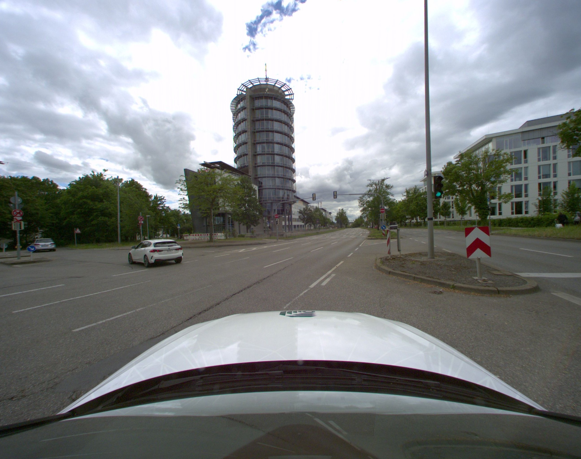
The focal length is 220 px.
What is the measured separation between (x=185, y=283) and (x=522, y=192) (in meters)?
70.6

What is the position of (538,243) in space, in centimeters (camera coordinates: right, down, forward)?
(1422, 86, 1266)

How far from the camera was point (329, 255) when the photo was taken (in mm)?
12265

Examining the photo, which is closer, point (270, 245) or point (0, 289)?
point (0, 289)

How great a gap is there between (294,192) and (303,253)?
63036 millimetres

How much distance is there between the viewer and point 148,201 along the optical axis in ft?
139

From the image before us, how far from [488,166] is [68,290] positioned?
3881 cm

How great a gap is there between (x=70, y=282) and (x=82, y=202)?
3321cm

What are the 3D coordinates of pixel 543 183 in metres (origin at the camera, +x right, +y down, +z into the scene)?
(50.52, -9.04, 44.21)

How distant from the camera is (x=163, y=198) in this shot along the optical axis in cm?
5308

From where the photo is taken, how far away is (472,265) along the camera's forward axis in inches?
274

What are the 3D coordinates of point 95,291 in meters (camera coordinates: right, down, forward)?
(-6.16, 1.95, 6.74)

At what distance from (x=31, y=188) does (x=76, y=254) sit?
40.0 metres

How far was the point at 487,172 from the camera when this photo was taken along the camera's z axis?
83.9ft

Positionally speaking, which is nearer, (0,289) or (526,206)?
(0,289)

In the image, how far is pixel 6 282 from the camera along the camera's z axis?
30.1 feet

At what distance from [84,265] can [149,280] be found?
9.34 m

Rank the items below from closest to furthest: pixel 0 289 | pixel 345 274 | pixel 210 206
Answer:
pixel 345 274, pixel 0 289, pixel 210 206

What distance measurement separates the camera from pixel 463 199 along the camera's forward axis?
31937mm

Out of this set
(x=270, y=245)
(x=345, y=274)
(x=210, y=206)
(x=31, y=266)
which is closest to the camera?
(x=345, y=274)

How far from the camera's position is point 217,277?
7759mm

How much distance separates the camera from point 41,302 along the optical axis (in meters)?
5.93

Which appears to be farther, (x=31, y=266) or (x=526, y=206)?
(x=526, y=206)
